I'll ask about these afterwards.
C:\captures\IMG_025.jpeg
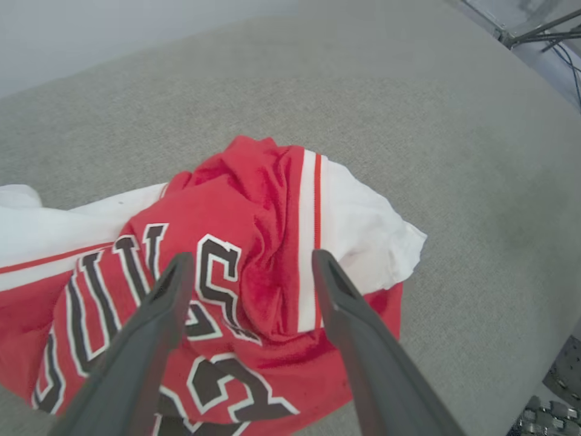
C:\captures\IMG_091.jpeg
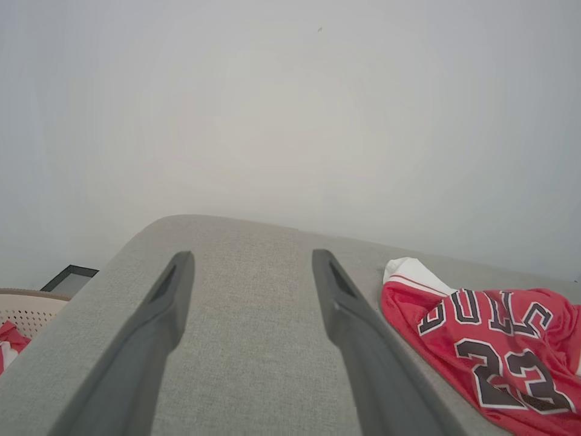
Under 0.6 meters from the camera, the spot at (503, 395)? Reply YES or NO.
YES

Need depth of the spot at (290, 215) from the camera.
roughly 0.683 meters

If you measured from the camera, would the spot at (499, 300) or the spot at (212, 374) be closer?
the spot at (212, 374)

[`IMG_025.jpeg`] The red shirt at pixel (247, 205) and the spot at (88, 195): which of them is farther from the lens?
the spot at (88, 195)

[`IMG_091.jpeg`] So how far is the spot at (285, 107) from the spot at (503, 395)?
roughly 0.516 meters

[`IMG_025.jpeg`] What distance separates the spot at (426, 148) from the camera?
roughly 0.325 meters

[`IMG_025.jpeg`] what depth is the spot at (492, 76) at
roughly 0.438 meters

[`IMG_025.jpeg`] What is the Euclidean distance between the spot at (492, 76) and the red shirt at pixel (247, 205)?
roughly 0.459 meters

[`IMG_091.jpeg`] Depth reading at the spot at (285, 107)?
roughly 0.573 meters

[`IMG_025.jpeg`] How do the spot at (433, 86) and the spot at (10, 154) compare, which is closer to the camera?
the spot at (10, 154)

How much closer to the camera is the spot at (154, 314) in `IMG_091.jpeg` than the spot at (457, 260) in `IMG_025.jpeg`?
0.205 meters

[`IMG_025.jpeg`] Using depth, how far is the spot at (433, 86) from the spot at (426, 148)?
roughly 0.112 meters

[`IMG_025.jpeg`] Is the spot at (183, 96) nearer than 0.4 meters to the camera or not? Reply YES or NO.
YES

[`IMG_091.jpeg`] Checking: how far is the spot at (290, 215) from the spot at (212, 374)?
roughly 0.446 meters

